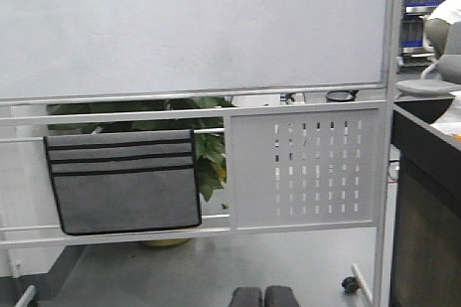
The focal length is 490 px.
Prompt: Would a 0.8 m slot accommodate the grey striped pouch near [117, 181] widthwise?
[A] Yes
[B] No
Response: [A] Yes

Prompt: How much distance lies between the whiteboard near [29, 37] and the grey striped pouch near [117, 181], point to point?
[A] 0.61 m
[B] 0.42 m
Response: [B] 0.42 m

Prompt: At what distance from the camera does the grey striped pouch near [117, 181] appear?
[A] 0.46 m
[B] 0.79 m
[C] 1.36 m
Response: [C] 1.36 m

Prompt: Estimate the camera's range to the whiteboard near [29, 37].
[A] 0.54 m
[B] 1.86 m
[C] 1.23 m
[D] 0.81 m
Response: [C] 1.23 m

